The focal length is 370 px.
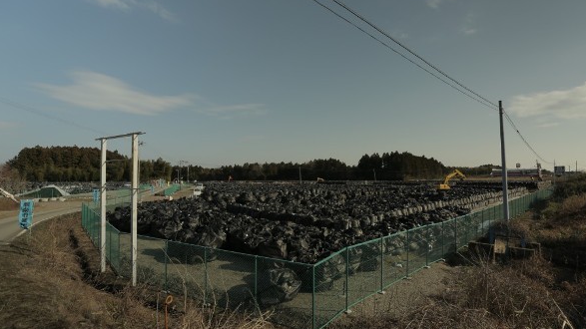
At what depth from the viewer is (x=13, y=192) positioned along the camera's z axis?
45.3 metres

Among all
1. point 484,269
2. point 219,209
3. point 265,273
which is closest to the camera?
point 484,269

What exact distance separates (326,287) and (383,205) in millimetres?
19247

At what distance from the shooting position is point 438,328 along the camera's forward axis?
4.81 m

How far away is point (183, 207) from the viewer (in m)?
26.1

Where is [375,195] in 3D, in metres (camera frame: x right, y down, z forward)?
(9.21, 3.52, 40.58)

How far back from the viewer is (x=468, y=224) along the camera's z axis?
59.0ft

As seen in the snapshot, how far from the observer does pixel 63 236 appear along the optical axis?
1926 centimetres

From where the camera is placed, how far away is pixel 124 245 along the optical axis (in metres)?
13.8

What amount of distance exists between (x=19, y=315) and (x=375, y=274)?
9.12 metres

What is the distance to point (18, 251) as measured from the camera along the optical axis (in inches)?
585

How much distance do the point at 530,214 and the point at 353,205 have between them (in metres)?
15.6

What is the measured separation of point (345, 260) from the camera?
1013 centimetres

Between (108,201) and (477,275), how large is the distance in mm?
33556

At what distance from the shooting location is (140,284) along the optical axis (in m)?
10.6

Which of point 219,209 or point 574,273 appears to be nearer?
point 574,273

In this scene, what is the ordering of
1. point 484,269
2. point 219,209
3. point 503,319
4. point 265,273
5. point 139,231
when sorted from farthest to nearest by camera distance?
point 219,209, point 139,231, point 265,273, point 484,269, point 503,319

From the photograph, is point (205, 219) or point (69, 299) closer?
point (69, 299)

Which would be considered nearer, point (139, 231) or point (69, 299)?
point (69, 299)

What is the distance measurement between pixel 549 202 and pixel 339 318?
123ft

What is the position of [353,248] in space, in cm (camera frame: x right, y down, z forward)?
(175, 243, 1048)

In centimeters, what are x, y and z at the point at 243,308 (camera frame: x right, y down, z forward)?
(-130, 376, 951)

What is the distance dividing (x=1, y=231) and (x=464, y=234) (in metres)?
24.3
